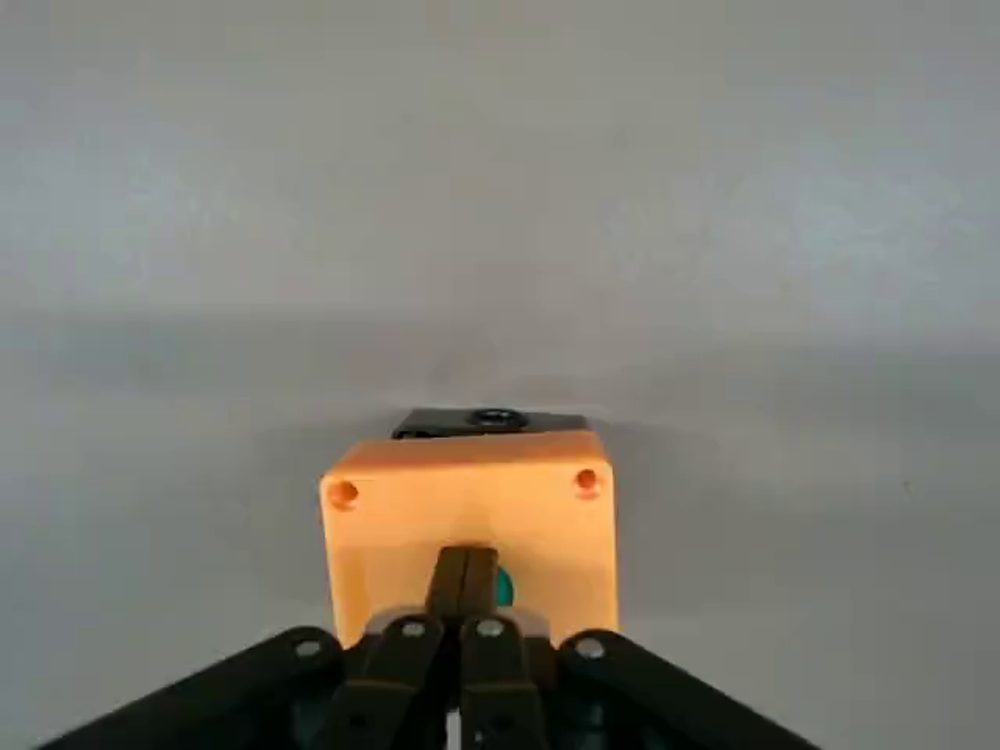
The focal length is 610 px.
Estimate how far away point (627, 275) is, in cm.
22.5
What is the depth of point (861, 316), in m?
0.225
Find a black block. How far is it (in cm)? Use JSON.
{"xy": [446, 421], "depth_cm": 22.2}
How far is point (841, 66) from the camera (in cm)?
21.3
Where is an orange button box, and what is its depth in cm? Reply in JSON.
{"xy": [375, 522], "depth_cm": 16.0}
